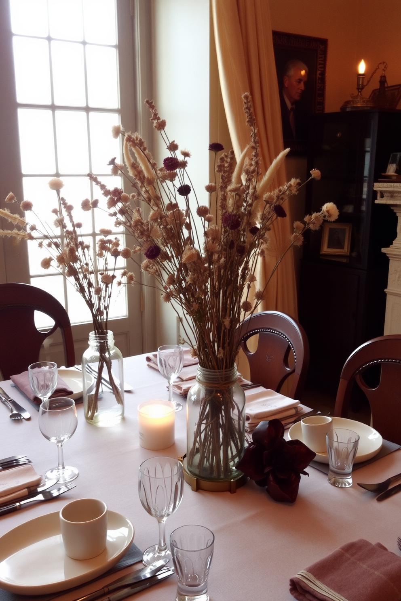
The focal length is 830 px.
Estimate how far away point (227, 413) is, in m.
1.313
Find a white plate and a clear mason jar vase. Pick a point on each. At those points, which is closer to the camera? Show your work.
White plate: at (357, 427), depth ≈ 153.6 cm
Clear mason jar vase: at (215, 425), depth ≈ 131.3 cm
Compare the depths: 131.3 < 153.6
Answer: clear mason jar vase
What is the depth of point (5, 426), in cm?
158.7
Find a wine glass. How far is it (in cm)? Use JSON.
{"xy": [160, 497], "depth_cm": 114.9}
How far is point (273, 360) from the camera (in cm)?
193.2
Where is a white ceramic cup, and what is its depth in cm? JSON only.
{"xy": [84, 528], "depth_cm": 114.2}
